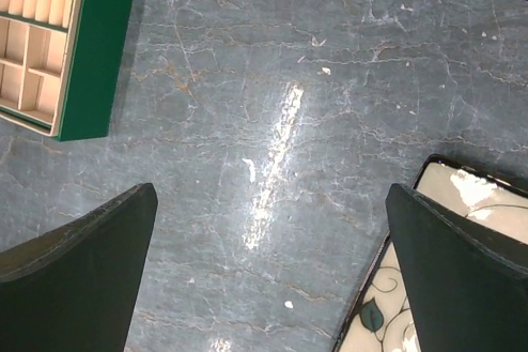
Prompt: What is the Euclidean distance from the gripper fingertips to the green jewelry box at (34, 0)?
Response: 13.3 in.

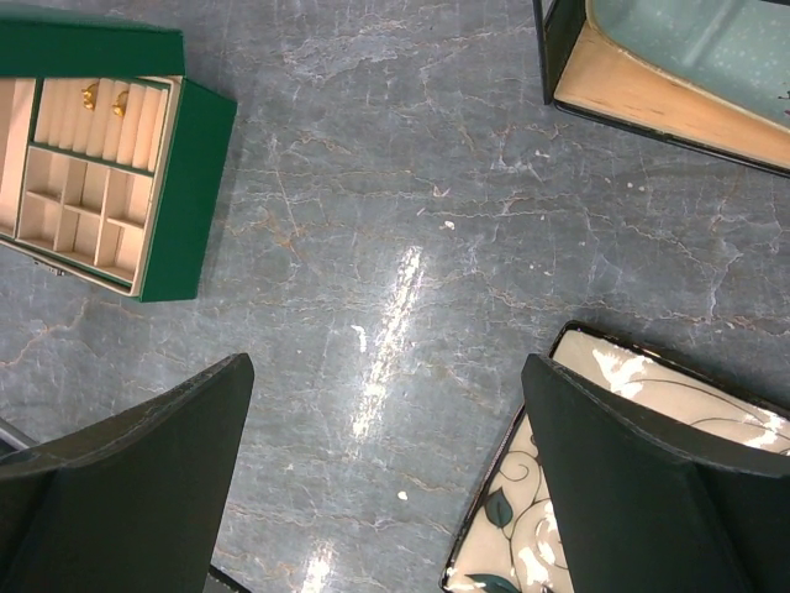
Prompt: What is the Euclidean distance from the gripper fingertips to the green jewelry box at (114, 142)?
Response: 13.5 in.

